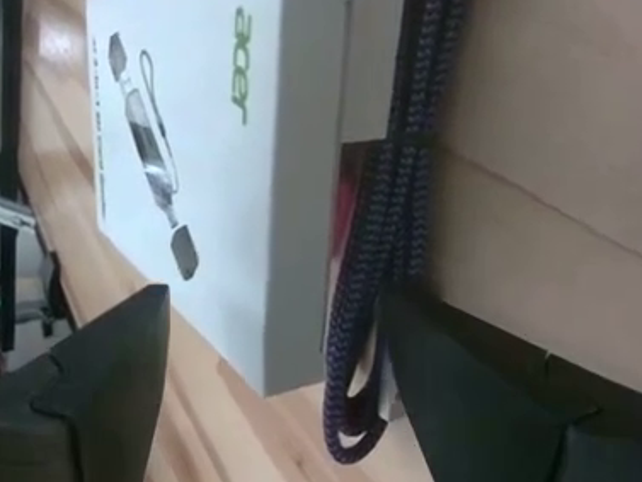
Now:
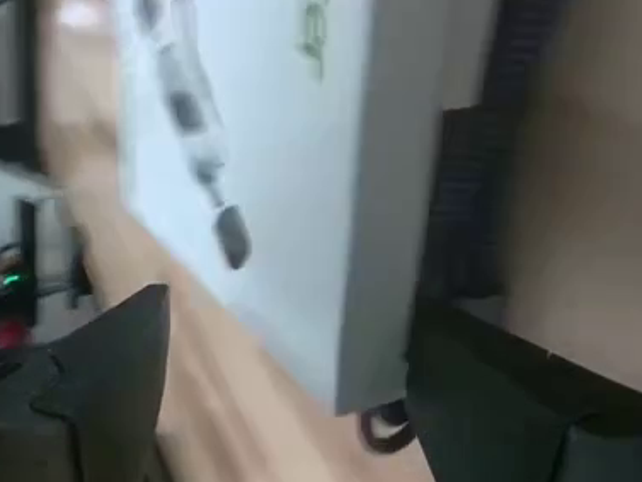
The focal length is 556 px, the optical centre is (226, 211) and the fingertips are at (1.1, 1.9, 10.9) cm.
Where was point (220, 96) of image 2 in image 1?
[171, 136]
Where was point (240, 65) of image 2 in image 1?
[188, 113]
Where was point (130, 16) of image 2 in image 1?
[101, 61]
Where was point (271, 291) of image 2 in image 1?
[219, 297]
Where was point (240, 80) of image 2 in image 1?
[188, 125]
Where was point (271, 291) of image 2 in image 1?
[219, 297]
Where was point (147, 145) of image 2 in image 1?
[114, 174]
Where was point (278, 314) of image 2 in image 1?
[225, 317]
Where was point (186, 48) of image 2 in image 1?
[147, 94]
